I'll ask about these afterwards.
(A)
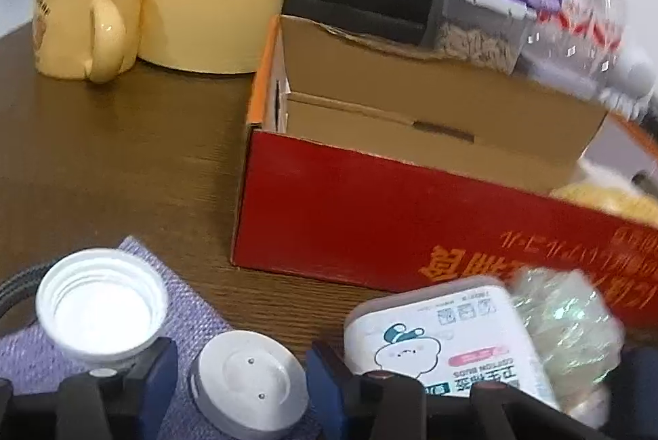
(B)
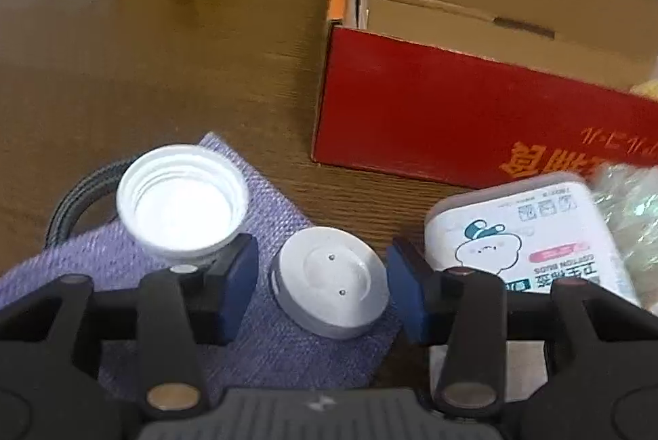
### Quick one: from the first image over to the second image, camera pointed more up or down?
down

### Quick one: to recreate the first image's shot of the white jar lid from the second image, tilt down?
no

